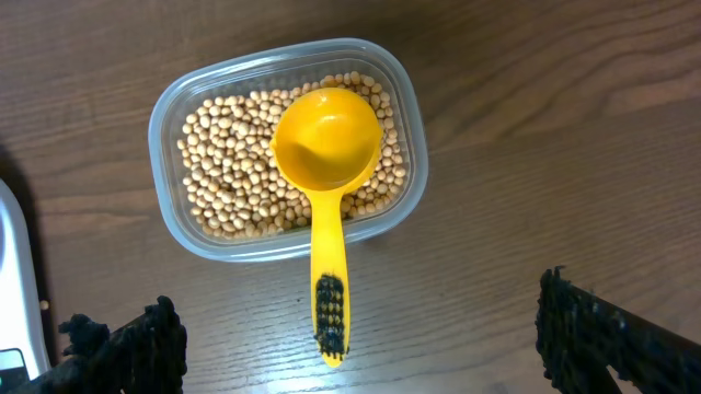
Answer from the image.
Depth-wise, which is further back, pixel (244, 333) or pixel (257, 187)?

Pixel (244, 333).

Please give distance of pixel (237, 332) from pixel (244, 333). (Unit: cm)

0.6 cm.

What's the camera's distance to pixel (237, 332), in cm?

28.1 cm.

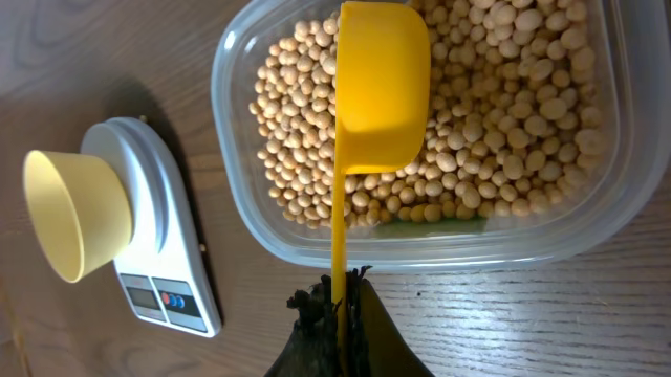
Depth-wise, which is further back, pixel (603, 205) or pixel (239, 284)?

Pixel (239, 284).

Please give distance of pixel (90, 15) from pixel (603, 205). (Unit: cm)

46.5 cm.

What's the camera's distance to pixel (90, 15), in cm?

35.8 cm.

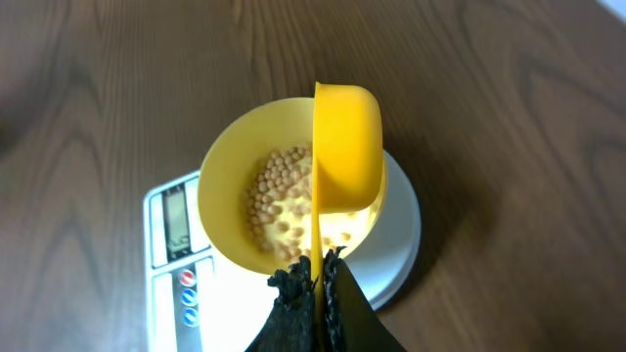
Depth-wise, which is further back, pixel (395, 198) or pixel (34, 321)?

Pixel (34, 321).

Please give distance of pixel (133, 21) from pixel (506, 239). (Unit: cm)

50.7 cm.

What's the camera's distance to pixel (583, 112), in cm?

26.8 cm.

